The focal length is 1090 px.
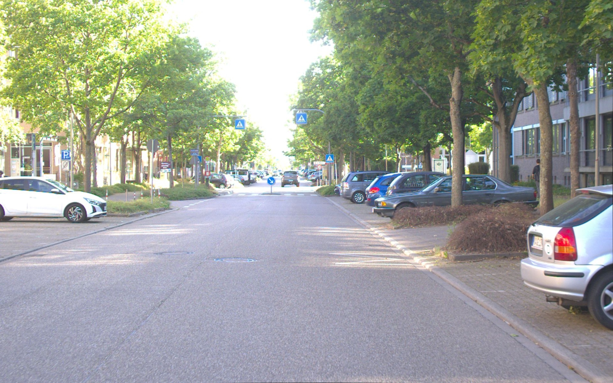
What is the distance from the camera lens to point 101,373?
8.50 m

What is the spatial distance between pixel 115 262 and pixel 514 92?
3420 centimetres

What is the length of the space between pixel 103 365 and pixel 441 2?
15.6 meters

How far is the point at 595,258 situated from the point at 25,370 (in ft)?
17.1

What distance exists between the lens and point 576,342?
991 centimetres

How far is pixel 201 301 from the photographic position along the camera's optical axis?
13298 mm

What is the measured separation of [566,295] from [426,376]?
240 cm

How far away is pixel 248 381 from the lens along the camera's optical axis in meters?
8.19

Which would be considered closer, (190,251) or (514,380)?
(514,380)

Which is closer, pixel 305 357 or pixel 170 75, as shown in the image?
pixel 305 357

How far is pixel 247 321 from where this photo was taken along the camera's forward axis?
1162cm

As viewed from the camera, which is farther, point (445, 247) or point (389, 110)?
point (389, 110)

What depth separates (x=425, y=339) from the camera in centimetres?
1030

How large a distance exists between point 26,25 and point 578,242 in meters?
34.4

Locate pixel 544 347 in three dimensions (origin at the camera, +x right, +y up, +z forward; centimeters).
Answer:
(221, -146, 1004)

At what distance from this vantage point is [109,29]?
39876 mm

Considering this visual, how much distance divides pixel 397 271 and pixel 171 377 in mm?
9675

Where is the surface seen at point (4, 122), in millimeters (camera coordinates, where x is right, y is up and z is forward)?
(-18018, 3866, 65724)

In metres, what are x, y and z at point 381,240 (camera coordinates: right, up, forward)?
(1.81, -1.23, 25.71)

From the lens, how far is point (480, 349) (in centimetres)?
993

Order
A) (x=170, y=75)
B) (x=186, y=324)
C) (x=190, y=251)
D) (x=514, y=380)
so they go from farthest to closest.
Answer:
(x=170, y=75), (x=190, y=251), (x=186, y=324), (x=514, y=380)

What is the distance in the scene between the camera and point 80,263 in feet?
62.5

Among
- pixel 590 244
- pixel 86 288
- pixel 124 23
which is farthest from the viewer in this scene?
pixel 124 23
